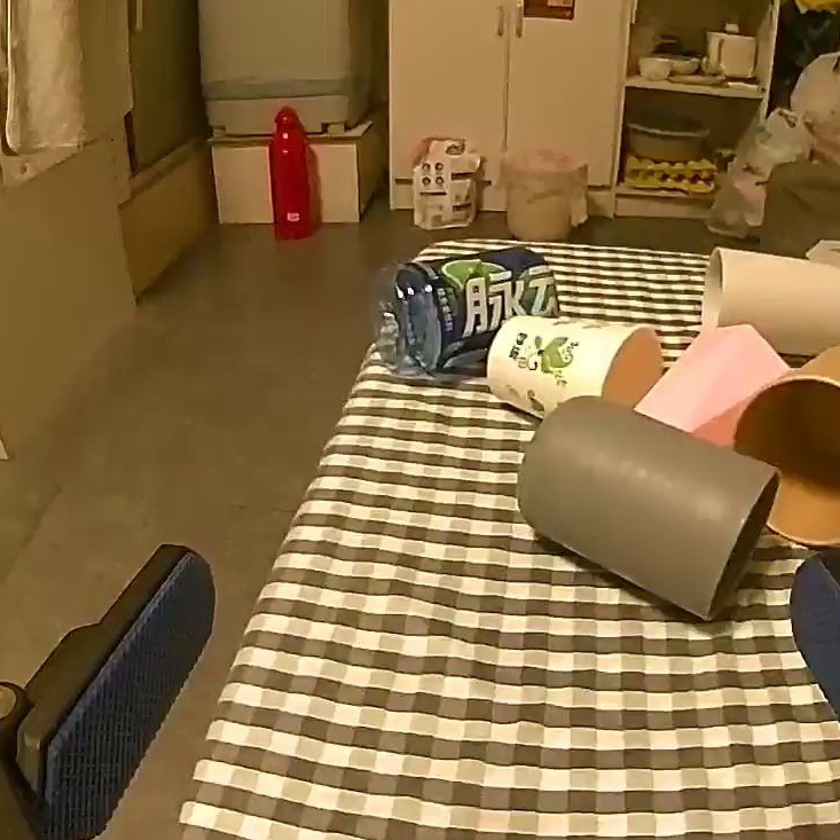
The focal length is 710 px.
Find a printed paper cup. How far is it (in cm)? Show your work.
Pixel: (573, 367)
Opposite edges: (487, 364), (661, 373)
Size in the image = sqrt((661 - 487)**2 + (373 - 364)**2) = 174 px
Physical size ~ 9.7 cm
Depth = focal length * physical size / size in the image = 710 * 9.7 / 174 = 39.6 cm
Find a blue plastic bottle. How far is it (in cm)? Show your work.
Pixel: (458, 309)
Opposite edges: (378, 330), (558, 295)
Size in the image = sqrt((558 - 378)**2 + (330 - 295)**2) = 183 px
Physical size ~ 11.6 cm
Depth = focal length * physical size / size in the image = 710 * 11.6 / 183 = 45.0 cm
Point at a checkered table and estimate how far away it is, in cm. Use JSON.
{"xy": [527, 774], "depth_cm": 21.8}
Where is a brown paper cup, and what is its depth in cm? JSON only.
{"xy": [831, 447], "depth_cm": 37.5}
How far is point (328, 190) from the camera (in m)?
2.039
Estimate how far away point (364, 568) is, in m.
0.303
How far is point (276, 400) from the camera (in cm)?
128.3
